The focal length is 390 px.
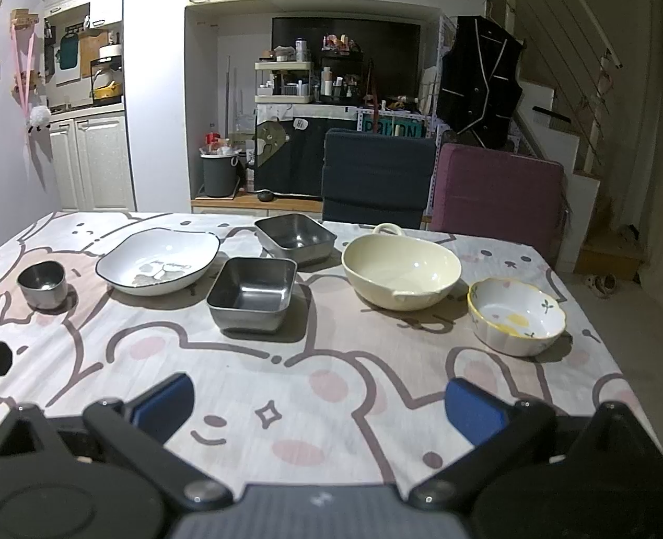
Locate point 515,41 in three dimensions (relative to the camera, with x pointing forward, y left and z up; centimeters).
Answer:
(167.1, -99.5, 124.5)

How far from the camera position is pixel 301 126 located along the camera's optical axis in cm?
211.5

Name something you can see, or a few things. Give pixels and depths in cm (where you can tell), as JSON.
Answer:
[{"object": "small steel bowl", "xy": [42, 284]}, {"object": "small floral bowl", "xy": [516, 317], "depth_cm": 53.0}]

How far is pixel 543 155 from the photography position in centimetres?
201.1

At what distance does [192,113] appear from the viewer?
2078 mm

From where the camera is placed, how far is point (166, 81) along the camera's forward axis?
6.198ft

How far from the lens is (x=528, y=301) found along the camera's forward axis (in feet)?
1.747

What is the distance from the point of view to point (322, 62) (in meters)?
2.033

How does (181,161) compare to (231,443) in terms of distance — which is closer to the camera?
(231,443)

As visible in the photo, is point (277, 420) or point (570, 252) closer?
point (277, 420)

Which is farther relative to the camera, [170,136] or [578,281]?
[578,281]

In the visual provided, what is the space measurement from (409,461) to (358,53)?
7.425 feet

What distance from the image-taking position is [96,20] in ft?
5.514

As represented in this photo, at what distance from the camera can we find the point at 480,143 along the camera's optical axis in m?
1.982

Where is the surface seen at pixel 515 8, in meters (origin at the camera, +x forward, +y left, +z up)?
(1.639, -1.034, 1.477)

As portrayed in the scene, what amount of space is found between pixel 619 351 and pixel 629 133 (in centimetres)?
174.0

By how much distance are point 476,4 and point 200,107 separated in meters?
1.733

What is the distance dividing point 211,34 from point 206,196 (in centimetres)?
110.6
